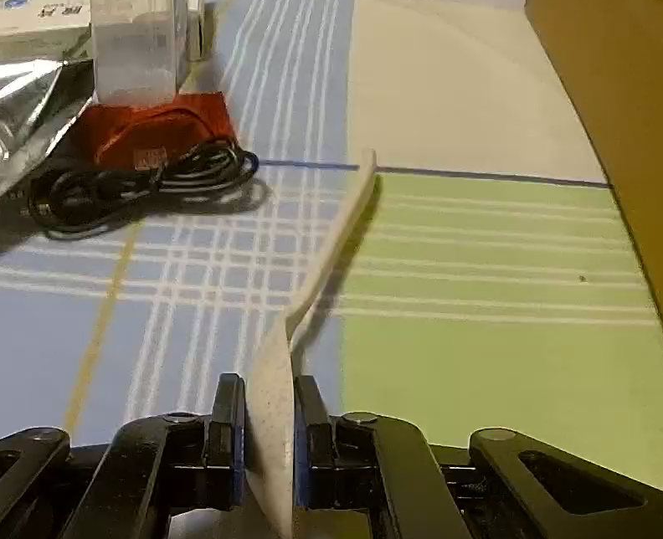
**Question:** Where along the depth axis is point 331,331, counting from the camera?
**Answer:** 19.2 cm

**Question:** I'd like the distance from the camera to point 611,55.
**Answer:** 24.1 cm

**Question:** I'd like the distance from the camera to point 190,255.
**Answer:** 20.8 cm

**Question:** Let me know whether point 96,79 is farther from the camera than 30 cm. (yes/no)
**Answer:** no

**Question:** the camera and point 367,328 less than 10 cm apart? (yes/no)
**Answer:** no

